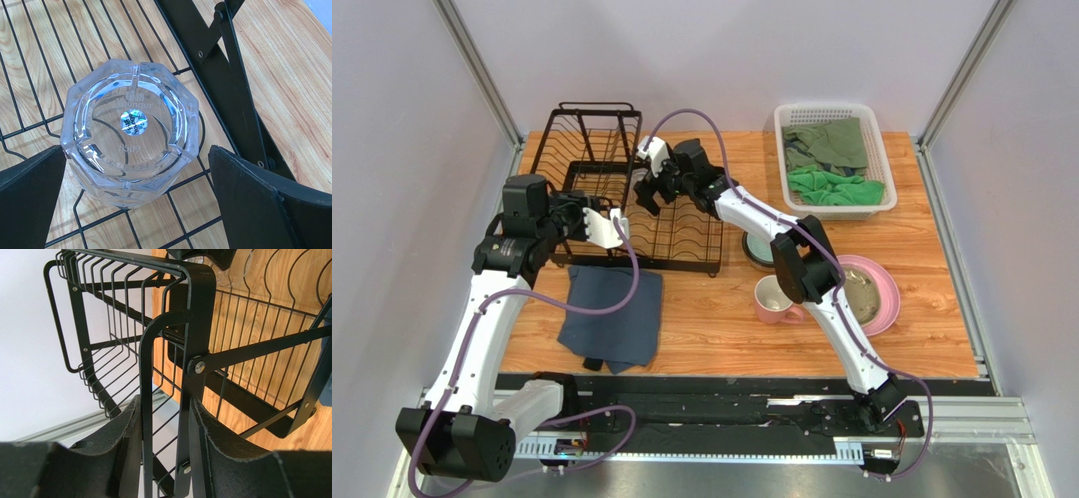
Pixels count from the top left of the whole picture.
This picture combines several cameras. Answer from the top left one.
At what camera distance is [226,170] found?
0.125 meters

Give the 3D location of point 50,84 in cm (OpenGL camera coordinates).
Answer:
(-11.1, 3.8, -22.9)

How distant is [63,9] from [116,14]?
2.21 inches

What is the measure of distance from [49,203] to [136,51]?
0.572ft

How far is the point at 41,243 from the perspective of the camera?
0.355 feet

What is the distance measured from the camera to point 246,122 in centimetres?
19.3

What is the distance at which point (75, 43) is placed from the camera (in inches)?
9.63

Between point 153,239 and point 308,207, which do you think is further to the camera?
point 153,239

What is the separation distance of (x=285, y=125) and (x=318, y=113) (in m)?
0.041

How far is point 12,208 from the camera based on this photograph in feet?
0.272

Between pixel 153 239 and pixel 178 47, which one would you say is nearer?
pixel 153 239

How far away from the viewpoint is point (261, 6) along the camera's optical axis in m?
0.303

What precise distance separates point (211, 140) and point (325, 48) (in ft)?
0.599

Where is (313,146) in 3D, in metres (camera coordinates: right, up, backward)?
(0.142, -0.022, -0.260)

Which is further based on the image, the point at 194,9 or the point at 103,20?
the point at 103,20

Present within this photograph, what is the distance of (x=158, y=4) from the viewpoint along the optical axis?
263 mm

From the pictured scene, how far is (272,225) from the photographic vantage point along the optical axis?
0.085 meters

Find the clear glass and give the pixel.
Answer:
(131, 136)
